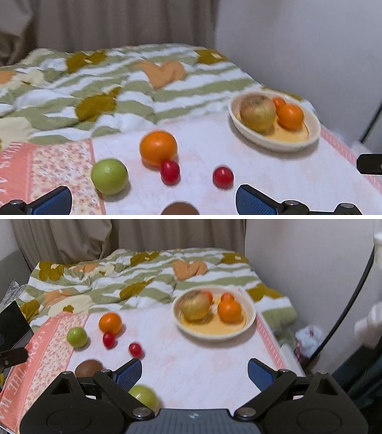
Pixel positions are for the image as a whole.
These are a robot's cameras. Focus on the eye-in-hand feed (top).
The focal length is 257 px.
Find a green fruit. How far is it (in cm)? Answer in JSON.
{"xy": [109, 176], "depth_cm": 33.0}
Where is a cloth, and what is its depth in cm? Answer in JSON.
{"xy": [223, 200], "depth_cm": 34.5}
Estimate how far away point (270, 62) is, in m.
1.145
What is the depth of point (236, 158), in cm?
41.7
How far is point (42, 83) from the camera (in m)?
1.039
